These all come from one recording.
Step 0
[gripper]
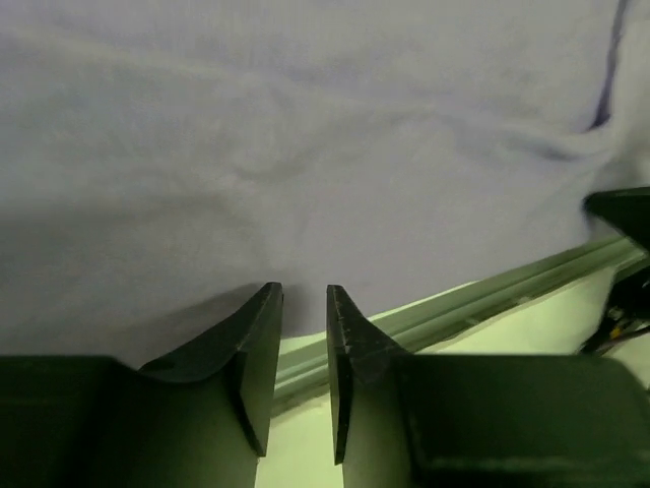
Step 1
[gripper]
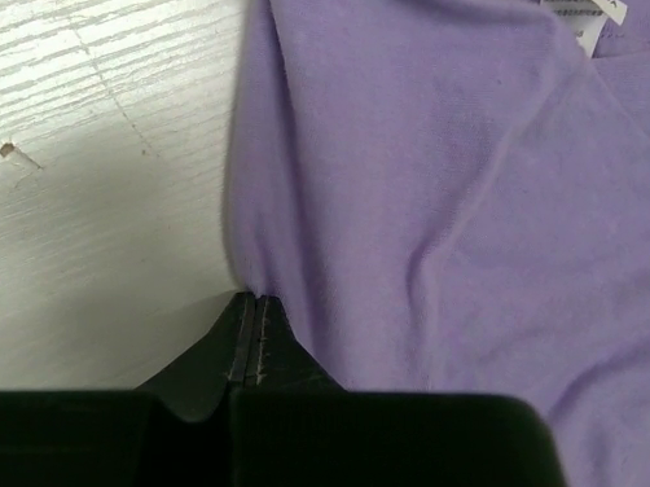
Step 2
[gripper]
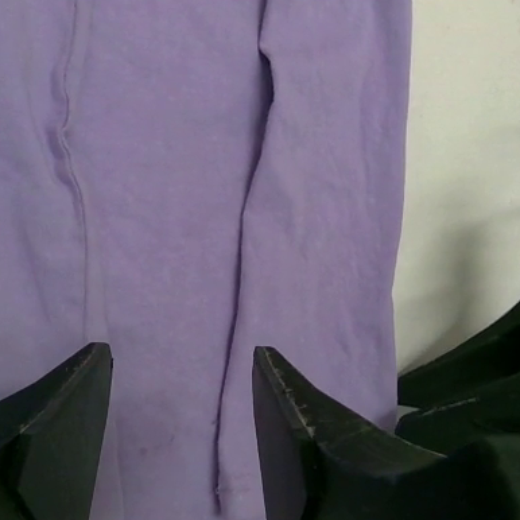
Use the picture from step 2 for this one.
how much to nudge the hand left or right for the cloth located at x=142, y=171 0.8 inches to the left.
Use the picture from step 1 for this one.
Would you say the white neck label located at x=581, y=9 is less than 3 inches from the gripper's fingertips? No.
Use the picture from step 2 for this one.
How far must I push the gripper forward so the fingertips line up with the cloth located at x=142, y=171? The cloth located at x=142, y=171 is 4.0 inches ahead.
